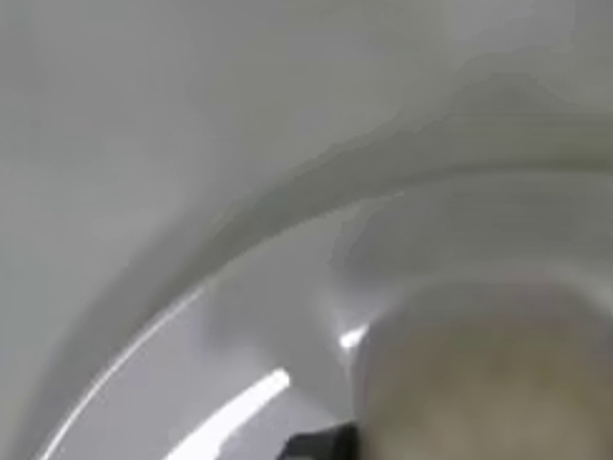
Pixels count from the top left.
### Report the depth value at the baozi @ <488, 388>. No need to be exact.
23 cm

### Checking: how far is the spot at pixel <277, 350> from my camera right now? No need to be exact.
23 cm

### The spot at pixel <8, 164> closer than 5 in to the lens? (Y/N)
N

